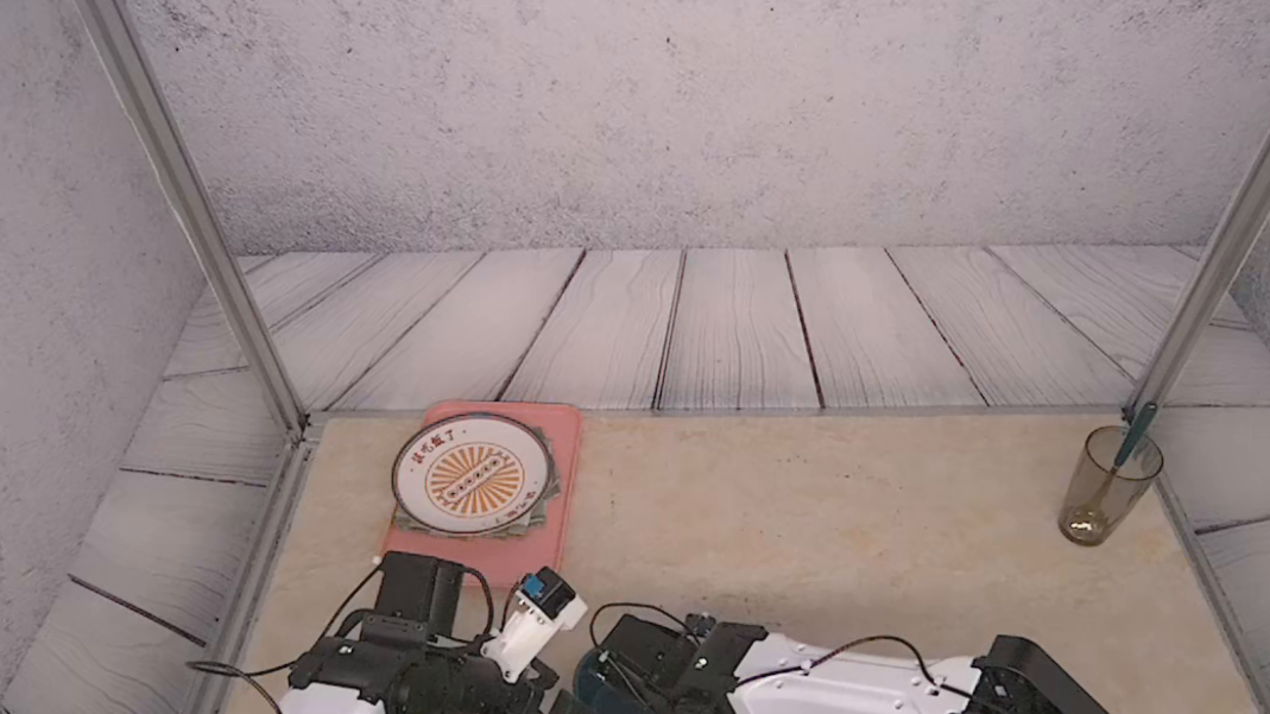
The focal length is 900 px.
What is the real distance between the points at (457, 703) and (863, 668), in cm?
31.3
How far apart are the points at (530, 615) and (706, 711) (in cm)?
17.3
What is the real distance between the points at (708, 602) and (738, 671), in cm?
40.0
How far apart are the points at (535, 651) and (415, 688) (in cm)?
14.1
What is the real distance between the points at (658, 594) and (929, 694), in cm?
53.3
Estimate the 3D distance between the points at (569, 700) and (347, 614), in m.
0.18
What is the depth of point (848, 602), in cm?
103.9
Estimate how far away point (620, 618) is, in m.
0.75
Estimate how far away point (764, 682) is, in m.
0.62
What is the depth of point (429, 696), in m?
0.64
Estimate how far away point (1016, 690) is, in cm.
55.8
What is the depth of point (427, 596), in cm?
66.8
